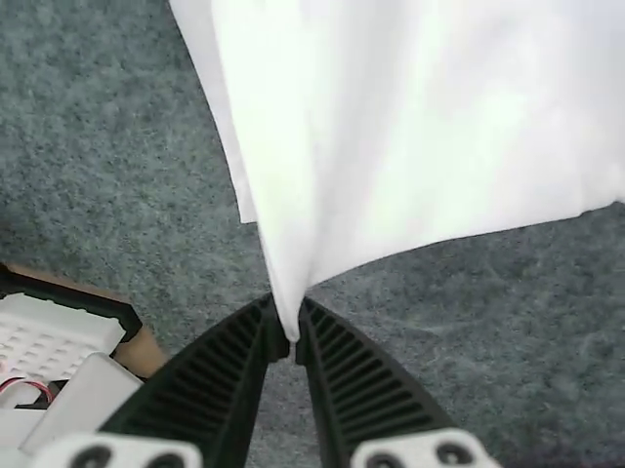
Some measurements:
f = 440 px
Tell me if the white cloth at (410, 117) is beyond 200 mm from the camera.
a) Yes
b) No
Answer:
b
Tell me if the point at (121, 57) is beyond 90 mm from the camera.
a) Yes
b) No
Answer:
a
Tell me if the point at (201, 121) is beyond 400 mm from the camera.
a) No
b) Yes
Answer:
a
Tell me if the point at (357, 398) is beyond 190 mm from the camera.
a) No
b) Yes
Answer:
a
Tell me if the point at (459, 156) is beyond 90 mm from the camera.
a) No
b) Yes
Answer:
b
